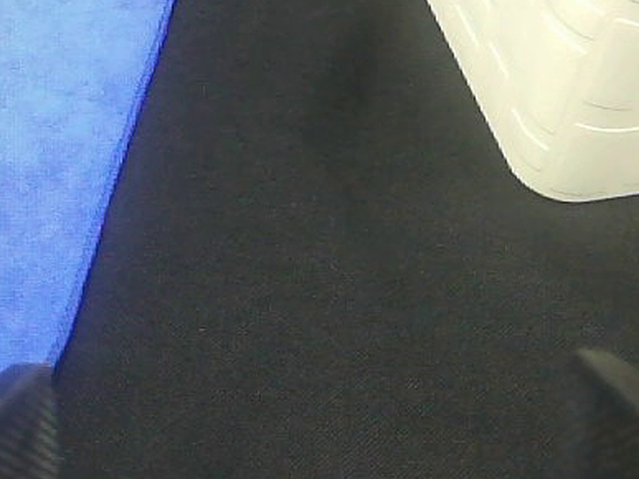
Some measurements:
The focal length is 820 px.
pixel <47, 463> camera depth = 116 millimetres
camera range to pixel <258, 228> = 414 millimetres
closest to lens, pixel <398, 132> or pixel <540, 364> = pixel <540, 364>
lens-to-pixel <365, 362> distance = 375 millimetres
